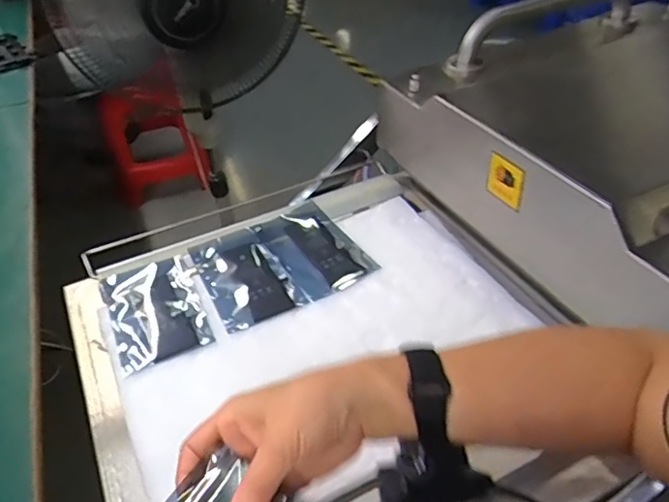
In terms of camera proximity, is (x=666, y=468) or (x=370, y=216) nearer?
(x=666, y=468)

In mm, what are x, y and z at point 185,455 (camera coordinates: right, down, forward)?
(-96, 132, 355)

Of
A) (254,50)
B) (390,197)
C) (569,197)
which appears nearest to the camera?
(569,197)

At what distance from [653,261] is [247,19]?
0.860m

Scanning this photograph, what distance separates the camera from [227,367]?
0.556 metres

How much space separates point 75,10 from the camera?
1.552 metres

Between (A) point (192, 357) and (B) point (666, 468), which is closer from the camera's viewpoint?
(B) point (666, 468)

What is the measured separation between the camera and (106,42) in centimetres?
161.4

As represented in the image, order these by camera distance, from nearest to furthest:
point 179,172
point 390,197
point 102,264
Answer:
point 102,264 < point 390,197 < point 179,172

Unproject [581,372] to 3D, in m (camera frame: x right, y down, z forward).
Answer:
(0.159, 0.078, 0.364)

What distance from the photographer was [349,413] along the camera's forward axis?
350 millimetres

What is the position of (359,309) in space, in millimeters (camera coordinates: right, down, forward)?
(27, 64, 607)

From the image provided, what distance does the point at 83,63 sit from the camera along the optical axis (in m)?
1.667

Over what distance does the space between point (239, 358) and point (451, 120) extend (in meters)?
0.342

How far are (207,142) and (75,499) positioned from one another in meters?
0.899

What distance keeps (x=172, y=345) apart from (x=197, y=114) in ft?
2.398

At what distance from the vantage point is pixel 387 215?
72.6 centimetres

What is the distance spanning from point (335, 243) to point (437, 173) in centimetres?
14.9

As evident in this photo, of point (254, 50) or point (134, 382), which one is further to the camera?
point (254, 50)

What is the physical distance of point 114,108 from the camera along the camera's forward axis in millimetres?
1827

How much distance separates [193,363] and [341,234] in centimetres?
24.1

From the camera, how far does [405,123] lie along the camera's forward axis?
0.702 meters

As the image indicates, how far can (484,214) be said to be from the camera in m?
0.616
